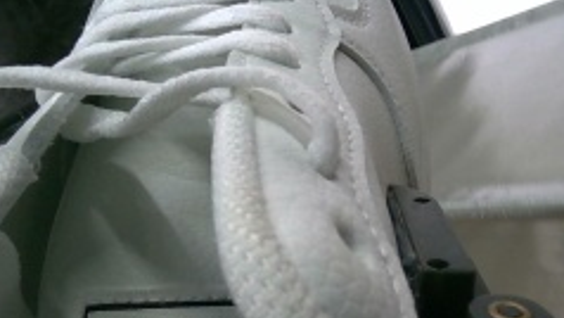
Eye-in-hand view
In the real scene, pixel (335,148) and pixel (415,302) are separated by 1.1 inches, point to point.
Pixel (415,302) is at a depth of 3.0 inches.
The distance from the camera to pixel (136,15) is 4.7 inches.
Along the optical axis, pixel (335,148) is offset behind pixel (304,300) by 0.9 inches.
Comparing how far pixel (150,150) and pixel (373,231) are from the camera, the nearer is pixel (373,231).
